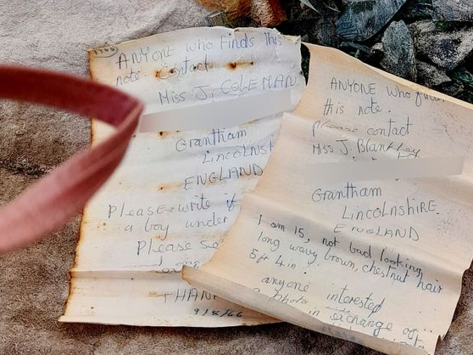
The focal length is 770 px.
The real-world width of the handwritten note seen at 361,211 is close to 11.4 cm.
The estimated depth of the folded paper note seen at 180,171 from the camera is 43.5 cm.
Taking its longest dimension, the folded paper note seen at 180,171 measures about 17.6 cm.
From the viewpoint of this photo, the handwritten note seen at 361,211 is 39.5 cm away.
